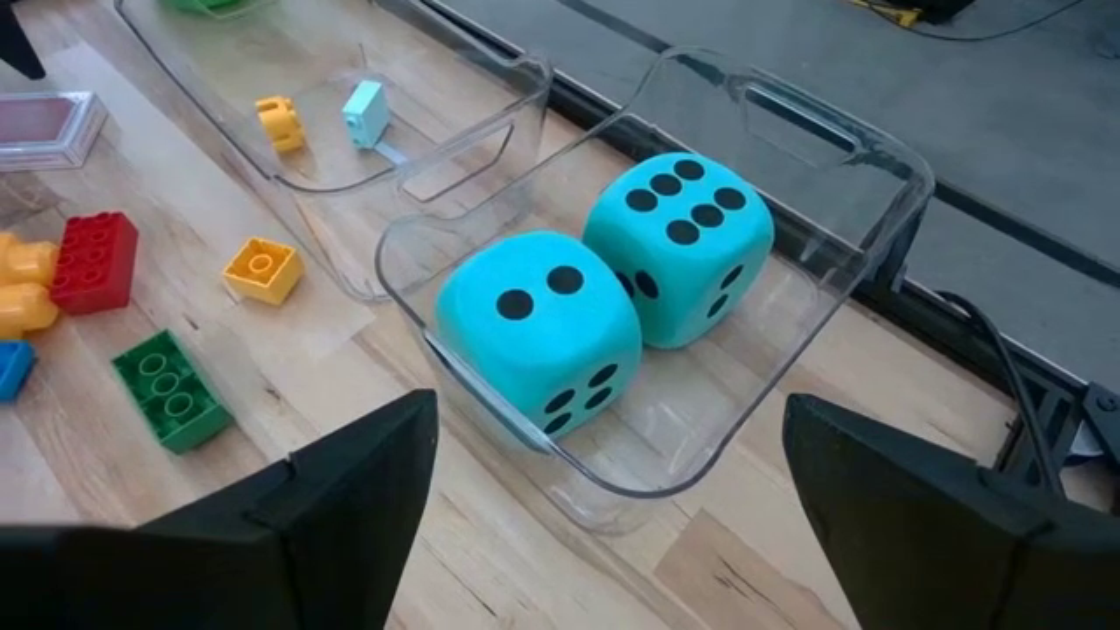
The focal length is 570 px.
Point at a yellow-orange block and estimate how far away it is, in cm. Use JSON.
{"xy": [263, 273], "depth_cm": 34.7}
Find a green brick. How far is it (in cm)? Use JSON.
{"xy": [184, 412], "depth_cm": 29.3}
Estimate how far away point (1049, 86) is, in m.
2.136
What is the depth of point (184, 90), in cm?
47.0
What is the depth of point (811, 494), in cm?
9.7
